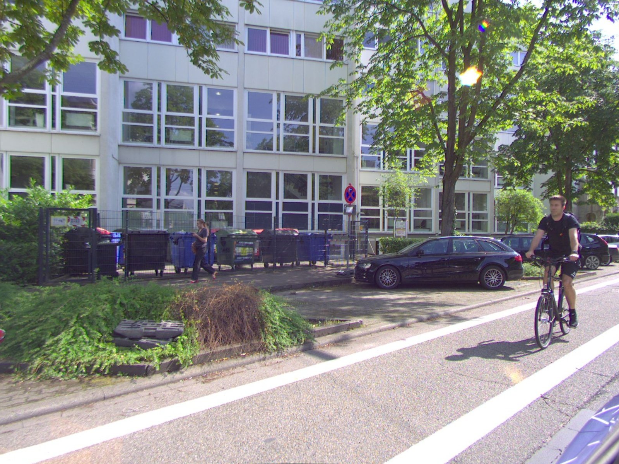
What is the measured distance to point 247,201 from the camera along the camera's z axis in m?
18.1

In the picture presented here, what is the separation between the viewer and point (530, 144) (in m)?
22.4

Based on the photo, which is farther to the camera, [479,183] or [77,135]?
[479,183]

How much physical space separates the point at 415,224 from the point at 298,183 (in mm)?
7891

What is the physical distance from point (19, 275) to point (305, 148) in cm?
1334

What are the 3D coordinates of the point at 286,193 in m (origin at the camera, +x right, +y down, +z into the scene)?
(-1.40, -2.21, 23.03)

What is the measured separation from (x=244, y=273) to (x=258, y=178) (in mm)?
10821

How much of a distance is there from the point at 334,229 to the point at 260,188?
5878mm

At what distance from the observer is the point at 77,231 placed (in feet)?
36.7

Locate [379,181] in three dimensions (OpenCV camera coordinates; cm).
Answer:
(432, -300, 2384)

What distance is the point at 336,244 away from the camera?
64.2ft

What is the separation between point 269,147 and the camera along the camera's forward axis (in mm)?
20522

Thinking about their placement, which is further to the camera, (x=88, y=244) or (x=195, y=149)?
(x=195, y=149)

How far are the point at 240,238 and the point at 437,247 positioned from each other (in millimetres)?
6472

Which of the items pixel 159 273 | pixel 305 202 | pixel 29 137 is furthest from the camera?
pixel 305 202

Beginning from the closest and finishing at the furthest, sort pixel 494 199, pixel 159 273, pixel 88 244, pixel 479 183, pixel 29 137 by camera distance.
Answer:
1. pixel 88 244
2. pixel 159 273
3. pixel 29 137
4. pixel 479 183
5. pixel 494 199

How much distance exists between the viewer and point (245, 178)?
18.1 meters

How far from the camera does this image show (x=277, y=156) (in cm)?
1839

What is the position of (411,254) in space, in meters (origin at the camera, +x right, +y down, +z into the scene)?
(2.77, 0.59, 10.56)

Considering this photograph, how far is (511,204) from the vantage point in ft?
96.3

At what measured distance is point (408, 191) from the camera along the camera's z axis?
24327 millimetres

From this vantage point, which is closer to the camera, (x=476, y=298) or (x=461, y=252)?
(x=476, y=298)

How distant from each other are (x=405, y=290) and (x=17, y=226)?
10.0 metres
